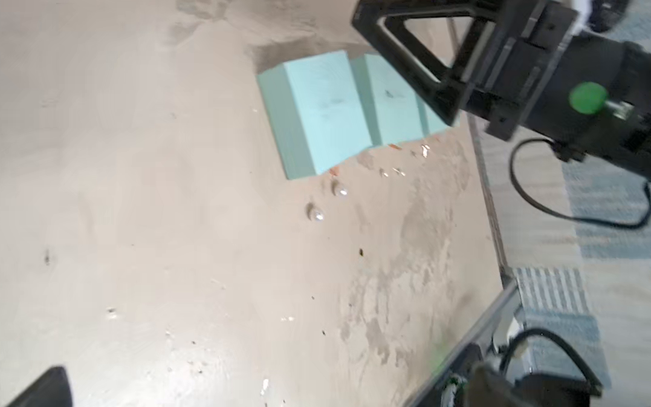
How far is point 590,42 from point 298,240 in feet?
0.787

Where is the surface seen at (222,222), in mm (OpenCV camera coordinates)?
(-79, 13, 300)

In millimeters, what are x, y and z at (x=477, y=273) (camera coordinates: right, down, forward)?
(215, 90, 643)

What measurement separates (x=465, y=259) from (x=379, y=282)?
21.7 centimetres

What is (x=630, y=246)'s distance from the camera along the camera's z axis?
2.118 feet

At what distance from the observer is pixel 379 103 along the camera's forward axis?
41.7 centimetres

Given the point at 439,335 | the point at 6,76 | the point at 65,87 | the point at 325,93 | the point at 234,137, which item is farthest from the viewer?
the point at 439,335

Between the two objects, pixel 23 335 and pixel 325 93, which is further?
pixel 325 93

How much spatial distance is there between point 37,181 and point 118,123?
5.8 cm

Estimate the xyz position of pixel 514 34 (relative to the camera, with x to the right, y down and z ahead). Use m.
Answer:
(0.089, -0.076, 0.199)

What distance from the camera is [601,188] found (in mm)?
646

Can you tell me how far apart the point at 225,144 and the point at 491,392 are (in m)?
0.249

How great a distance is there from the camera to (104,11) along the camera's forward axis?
23.6cm

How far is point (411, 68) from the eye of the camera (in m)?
0.220

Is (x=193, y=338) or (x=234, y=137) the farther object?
(x=234, y=137)

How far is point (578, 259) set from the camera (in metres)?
0.688

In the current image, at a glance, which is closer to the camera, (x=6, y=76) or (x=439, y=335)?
(x=6, y=76)

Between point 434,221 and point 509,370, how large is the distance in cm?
24.8

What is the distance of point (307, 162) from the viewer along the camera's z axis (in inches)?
13.30

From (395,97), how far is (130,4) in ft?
0.929

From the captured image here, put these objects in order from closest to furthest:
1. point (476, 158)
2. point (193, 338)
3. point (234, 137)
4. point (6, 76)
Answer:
point (6, 76) < point (193, 338) < point (234, 137) < point (476, 158)

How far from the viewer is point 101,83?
0.234 m

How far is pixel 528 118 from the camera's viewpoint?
9.48 inches
